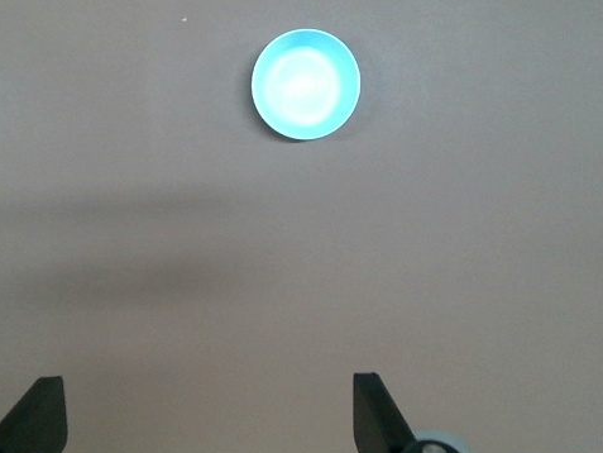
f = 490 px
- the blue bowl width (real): 12.6 cm
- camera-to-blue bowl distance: 57.7 cm
